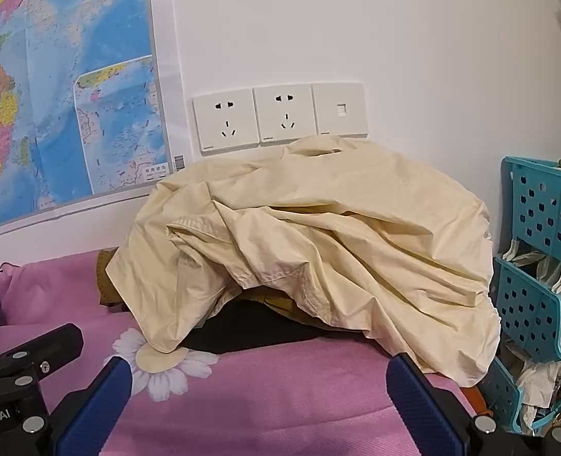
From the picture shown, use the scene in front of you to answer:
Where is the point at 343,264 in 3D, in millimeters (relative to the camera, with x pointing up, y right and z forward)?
(-33, 59, 288)

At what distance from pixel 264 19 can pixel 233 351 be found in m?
0.461

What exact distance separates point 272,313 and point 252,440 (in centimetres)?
14.8

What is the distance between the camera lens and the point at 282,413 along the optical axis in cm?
23.2

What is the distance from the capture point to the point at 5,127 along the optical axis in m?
0.356

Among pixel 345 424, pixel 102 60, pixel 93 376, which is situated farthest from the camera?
pixel 102 60

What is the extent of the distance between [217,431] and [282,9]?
1.778 feet

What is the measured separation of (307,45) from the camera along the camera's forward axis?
0.428 m

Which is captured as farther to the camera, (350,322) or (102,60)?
(102,60)

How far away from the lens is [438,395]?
0.248ft

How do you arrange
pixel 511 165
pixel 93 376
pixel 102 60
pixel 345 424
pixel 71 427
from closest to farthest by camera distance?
1. pixel 71 427
2. pixel 345 424
3. pixel 93 376
4. pixel 102 60
5. pixel 511 165

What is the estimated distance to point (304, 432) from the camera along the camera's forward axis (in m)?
0.211

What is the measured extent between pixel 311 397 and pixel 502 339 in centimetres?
60.9

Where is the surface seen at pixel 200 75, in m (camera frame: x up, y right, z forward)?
(0.228, -0.112, 0.415)

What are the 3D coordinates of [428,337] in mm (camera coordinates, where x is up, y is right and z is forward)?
(-97, 139, 256)

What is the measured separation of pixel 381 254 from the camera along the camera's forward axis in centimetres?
28.5

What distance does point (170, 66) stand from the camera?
39.9 cm

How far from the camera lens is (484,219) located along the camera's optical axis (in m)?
0.319

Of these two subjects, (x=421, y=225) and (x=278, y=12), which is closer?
(x=421, y=225)

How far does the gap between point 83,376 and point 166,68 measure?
1.394 ft

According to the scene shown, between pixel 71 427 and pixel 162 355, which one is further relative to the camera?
pixel 162 355

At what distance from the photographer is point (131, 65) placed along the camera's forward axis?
1.260 feet

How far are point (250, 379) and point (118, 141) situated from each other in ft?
1.247
